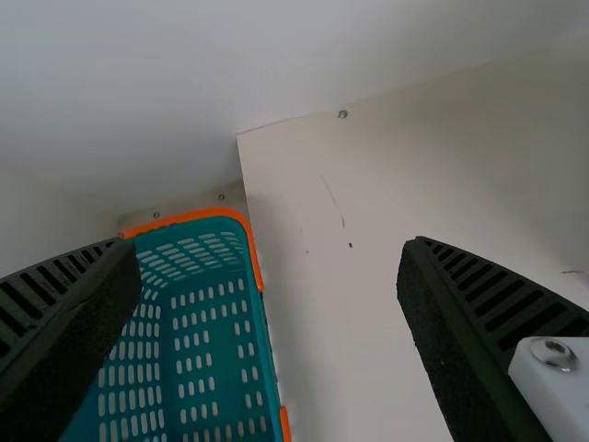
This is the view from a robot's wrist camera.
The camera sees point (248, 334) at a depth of 59 centimetres.
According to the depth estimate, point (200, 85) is 47 centimetres from the camera.
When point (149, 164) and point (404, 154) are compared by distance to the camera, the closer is point (404, 154).
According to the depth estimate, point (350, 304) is 45 centimetres from the camera.
